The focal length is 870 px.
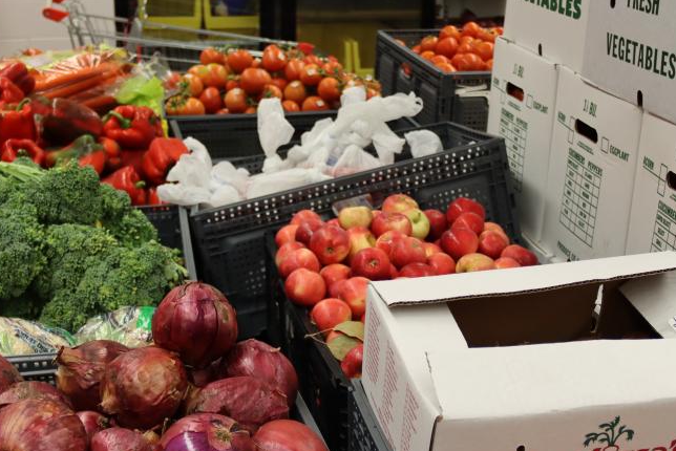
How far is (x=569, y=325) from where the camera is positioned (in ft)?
4.44

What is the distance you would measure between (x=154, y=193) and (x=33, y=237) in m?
0.62

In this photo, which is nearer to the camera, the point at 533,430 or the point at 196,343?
the point at 533,430

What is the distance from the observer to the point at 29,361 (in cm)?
146

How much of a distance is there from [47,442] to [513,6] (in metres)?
1.50

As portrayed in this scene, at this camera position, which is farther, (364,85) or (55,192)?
(364,85)

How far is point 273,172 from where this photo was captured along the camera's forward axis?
2368 millimetres

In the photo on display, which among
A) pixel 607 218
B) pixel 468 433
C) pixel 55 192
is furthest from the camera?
pixel 55 192

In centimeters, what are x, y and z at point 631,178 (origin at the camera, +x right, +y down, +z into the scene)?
(52, -8, 155)

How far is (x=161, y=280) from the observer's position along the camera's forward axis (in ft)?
6.39

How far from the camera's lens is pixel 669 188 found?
1.43m

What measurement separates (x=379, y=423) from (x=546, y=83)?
984mm

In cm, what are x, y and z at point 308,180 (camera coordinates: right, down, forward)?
(-8, -11, 224)

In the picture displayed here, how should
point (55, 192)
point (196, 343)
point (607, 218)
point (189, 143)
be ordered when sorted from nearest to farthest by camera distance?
1. point (196, 343)
2. point (607, 218)
3. point (55, 192)
4. point (189, 143)

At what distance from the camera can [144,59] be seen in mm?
3945

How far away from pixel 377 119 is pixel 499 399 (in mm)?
1635

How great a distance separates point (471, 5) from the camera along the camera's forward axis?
18.6 ft

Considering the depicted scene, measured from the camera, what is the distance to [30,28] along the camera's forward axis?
460cm

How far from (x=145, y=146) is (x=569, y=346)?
1.87 metres

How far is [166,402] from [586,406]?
573 millimetres

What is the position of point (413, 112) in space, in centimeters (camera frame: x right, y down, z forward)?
(22, -33, 256)

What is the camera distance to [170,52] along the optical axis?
4377 millimetres

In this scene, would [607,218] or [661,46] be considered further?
[607,218]
